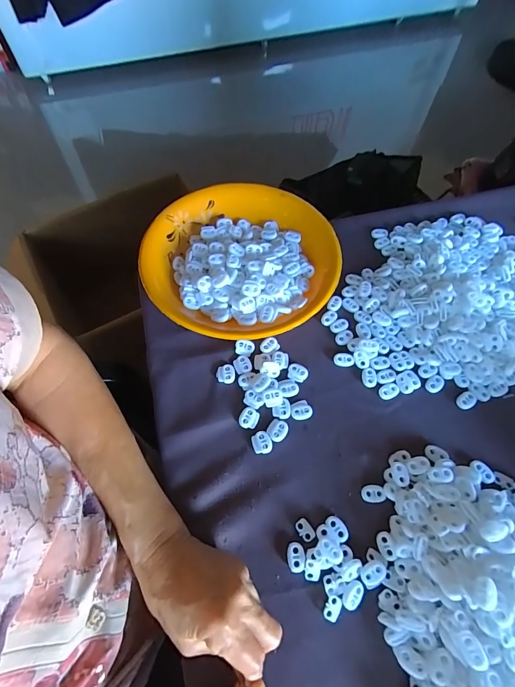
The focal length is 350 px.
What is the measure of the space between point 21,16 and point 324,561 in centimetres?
254.4

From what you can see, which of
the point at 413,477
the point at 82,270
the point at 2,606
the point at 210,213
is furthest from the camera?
the point at 82,270

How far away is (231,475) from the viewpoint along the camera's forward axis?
351mm

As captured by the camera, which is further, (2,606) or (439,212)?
(439,212)

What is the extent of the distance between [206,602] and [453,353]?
0.346 meters

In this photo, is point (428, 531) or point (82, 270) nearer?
point (428, 531)

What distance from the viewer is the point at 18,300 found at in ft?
0.859

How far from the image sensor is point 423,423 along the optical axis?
0.384 m

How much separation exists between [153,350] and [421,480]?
12.14 inches

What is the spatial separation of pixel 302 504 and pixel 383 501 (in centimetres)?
7.6

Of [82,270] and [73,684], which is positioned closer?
[73,684]

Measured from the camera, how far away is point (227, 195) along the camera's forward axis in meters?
0.495

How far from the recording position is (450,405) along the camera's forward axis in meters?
0.396

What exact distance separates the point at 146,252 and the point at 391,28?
2369mm

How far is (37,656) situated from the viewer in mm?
215

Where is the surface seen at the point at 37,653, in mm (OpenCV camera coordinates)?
(-137, 192, 215)

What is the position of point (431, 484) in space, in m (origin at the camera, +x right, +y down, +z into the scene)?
(0.160, 0.130, 0.343)

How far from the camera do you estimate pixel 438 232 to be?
501 mm

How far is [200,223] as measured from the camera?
0.492 meters

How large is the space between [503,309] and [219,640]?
1.461ft

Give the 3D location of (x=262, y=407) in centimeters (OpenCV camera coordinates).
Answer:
(0.4, 6.7, 38.2)

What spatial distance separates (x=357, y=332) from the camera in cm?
43.0

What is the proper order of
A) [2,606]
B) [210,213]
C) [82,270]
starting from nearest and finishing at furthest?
1. [2,606]
2. [210,213]
3. [82,270]
